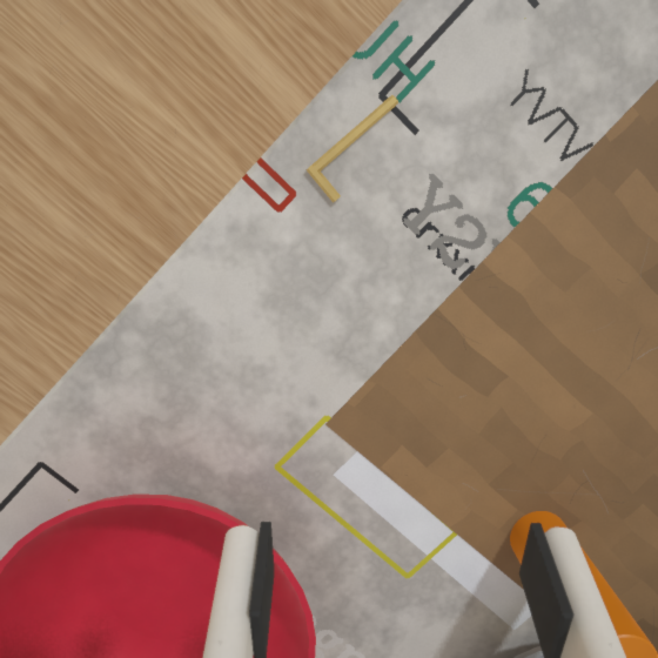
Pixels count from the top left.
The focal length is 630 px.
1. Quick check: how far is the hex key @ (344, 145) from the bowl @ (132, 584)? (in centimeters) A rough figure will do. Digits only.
23
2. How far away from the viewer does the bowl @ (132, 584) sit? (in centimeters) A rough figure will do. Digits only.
31
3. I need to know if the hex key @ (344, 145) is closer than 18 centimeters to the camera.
no
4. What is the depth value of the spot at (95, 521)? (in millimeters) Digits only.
286
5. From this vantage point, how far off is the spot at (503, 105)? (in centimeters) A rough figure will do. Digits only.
26
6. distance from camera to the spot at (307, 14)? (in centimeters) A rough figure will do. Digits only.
112
